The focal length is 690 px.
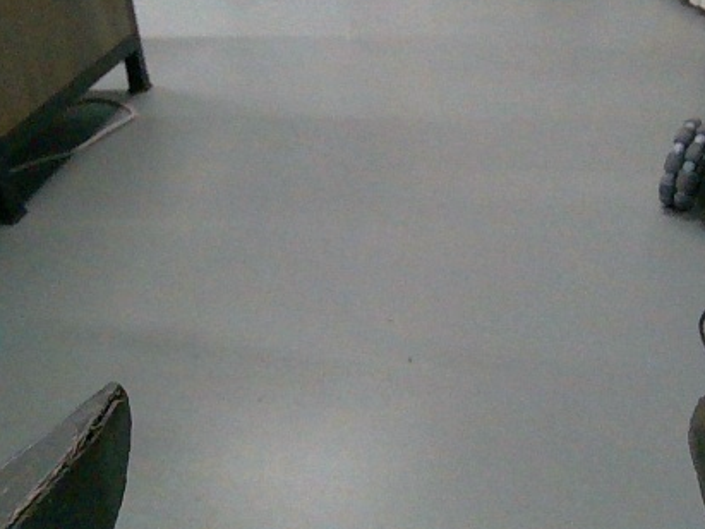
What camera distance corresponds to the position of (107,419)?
0.09 meters

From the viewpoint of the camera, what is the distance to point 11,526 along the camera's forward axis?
0.232 feet

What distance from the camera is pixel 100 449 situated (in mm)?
88

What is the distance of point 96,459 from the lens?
0.09 metres
